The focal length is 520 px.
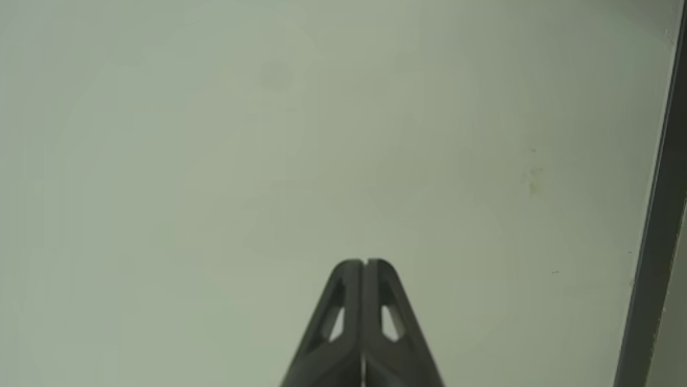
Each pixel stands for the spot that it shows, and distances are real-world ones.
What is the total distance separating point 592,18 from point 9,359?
78.9 centimetres

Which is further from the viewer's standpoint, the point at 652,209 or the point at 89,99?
the point at 652,209

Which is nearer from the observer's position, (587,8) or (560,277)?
(587,8)

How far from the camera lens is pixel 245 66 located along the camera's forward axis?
56.3 cm

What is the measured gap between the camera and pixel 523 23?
57.0 centimetres

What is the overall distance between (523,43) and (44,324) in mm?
643

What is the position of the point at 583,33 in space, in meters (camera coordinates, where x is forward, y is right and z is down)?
(0.579, 0.266, -0.177)

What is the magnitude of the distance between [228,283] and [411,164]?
26.5 centimetres

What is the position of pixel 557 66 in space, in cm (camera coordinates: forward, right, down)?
(58.7, 24.1, -14.3)

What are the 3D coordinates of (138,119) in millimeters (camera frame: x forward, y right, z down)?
(570, -213, -75)

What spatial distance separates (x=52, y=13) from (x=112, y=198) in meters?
0.19

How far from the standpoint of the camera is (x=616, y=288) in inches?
27.02

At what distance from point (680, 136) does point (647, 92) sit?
0.244 feet

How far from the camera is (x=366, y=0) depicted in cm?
55.2

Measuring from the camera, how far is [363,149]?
59.9cm

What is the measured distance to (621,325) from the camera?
707 millimetres

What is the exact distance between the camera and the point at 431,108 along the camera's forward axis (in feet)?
1.94

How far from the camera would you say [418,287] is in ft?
2.16

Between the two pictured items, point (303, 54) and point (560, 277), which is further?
point (560, 277)

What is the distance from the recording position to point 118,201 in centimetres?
59.3

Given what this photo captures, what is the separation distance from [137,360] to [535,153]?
21.93 inches
